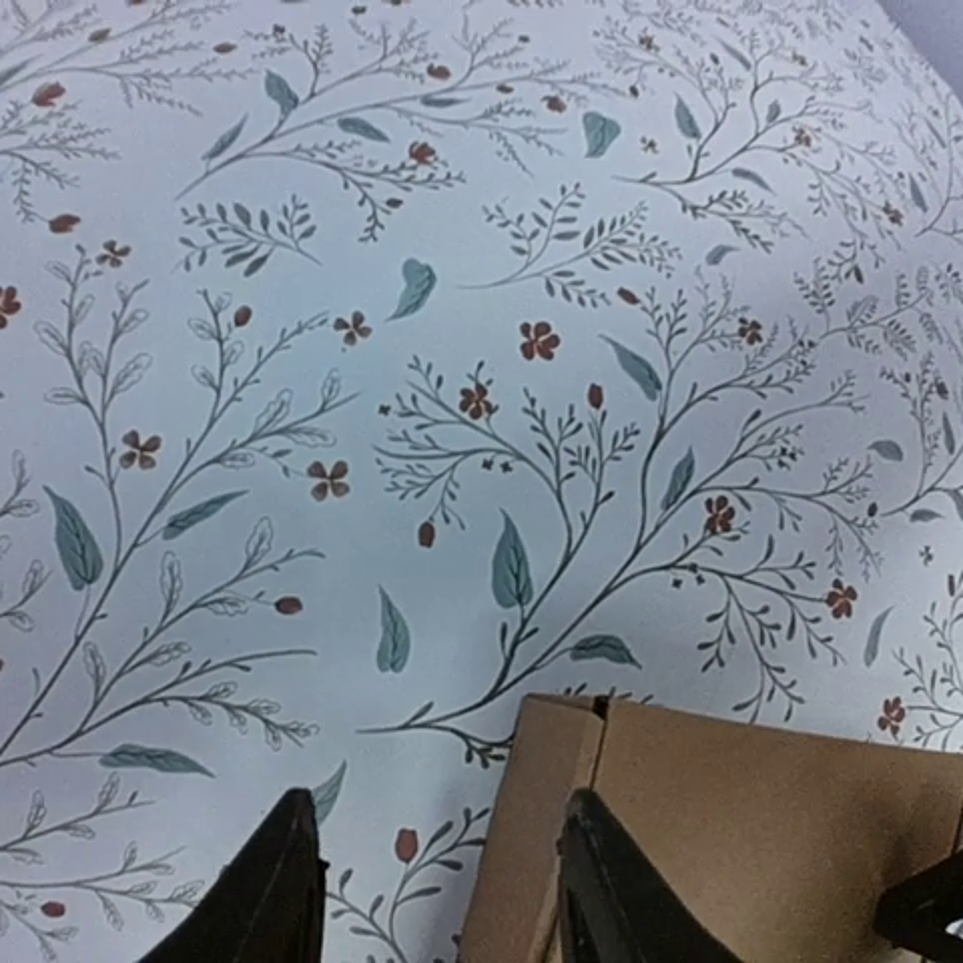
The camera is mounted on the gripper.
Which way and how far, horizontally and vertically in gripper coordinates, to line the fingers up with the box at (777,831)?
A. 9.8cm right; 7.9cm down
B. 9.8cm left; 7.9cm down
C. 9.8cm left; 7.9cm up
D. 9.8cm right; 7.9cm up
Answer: A
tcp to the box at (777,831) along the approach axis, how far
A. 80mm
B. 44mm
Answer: B
